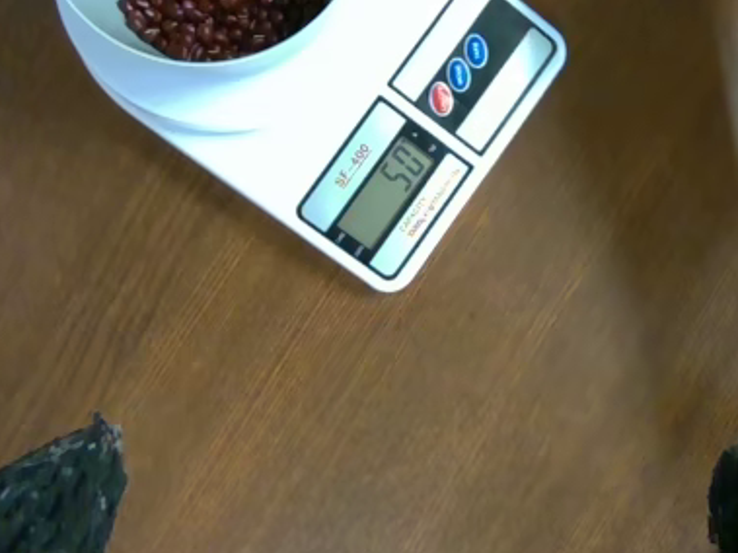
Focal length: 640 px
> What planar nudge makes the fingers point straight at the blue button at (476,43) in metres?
0.023 m to the right and 0.026 m up.
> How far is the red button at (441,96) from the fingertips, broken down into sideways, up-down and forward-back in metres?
0.007 m to the right, 0.004 m up and 0.230 m forward.
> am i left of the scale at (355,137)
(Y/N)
N.
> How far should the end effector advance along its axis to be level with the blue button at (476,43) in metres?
0.244 m.
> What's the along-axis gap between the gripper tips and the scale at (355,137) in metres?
0.215 m.
